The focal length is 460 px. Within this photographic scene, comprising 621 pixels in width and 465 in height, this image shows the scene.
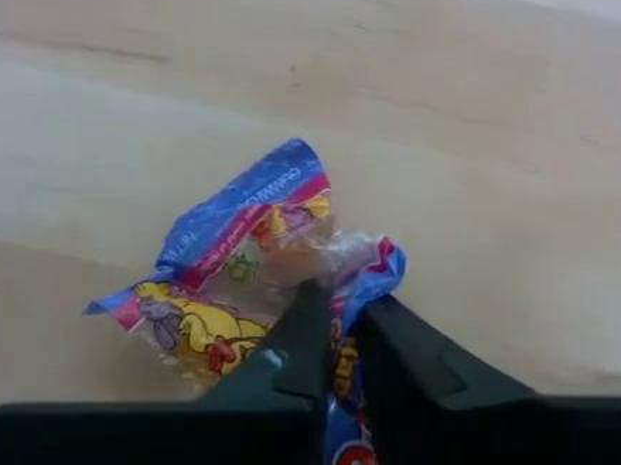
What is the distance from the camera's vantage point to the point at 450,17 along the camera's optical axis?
0.375 ft

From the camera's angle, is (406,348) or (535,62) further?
(535,62)

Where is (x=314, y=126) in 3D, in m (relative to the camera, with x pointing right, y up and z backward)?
(0.001, 0.026, -0.112)

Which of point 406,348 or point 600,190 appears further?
point 600,190

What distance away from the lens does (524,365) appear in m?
0.110

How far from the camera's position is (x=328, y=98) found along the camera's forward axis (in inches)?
4.43

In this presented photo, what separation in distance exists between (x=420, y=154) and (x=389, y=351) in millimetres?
54

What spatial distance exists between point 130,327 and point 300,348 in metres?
0.047

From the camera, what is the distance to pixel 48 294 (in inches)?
4.25

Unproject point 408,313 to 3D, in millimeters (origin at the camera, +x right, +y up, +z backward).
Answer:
(19, -15, -88)

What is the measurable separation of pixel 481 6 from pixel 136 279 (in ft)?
0.355

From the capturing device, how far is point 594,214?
0.112m

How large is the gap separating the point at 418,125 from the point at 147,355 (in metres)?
0.085

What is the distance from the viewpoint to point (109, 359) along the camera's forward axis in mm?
107

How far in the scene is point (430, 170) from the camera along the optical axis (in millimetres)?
112

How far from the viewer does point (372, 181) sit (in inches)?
4.39

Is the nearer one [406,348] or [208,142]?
[406,348]

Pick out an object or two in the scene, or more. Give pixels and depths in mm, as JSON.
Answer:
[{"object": "blue crinkly candy", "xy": [227, 267], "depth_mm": 106}, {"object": "worktop", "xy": [535, 163], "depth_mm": 113}]
